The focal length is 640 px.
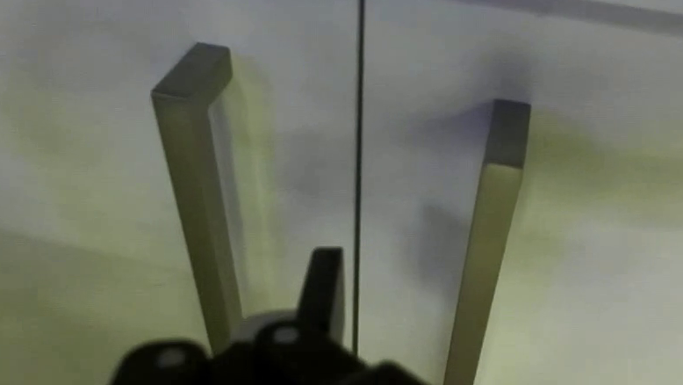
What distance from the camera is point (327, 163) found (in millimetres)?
242

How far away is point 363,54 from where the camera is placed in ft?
0.684

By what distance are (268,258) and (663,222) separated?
16.3 cm

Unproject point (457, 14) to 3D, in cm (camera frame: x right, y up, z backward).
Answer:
(3.4, 5.3, -18.9)

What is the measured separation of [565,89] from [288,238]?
13.4 centimetres

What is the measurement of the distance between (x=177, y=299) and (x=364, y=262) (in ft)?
0.378

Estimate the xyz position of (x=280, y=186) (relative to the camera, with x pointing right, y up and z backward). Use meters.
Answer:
(-0.024, 0.002, -0.257)

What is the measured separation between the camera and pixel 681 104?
0.185 meters

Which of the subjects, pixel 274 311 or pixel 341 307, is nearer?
pixel 341 307

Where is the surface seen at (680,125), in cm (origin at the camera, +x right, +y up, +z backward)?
(10.4, 2.1, -18.9)

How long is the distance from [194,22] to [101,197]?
11.3 cm

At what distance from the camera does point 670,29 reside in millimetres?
173

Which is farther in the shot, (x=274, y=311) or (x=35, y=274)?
(x=35, y=274)

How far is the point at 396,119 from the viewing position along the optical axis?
21.9 cm

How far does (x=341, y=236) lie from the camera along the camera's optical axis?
0.266 m

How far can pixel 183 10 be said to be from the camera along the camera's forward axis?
0.217 metres

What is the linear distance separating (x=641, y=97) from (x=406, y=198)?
3.54 inches

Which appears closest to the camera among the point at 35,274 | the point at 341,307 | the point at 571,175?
the point at 341,307

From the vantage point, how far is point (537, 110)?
0.658ft

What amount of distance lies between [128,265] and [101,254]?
0.047 ft

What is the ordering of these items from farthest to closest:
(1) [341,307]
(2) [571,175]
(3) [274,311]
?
(3) [274,311] > (2) [571,175] > (1) [341,307]

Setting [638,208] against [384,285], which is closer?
[638,208]

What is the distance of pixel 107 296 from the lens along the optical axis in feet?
1.169
